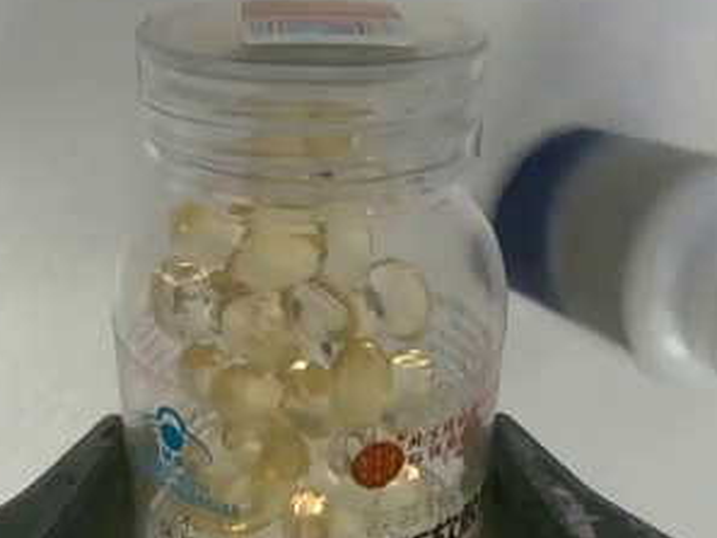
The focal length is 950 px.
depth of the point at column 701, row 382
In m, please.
0.200 meters
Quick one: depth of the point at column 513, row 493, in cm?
11.1 centimeters
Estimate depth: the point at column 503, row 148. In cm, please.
24.4 centimeters
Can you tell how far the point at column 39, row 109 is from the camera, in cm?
19.8 centimeters
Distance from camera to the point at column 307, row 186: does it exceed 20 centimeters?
no
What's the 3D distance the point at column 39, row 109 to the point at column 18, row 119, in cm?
0.5 centimeters
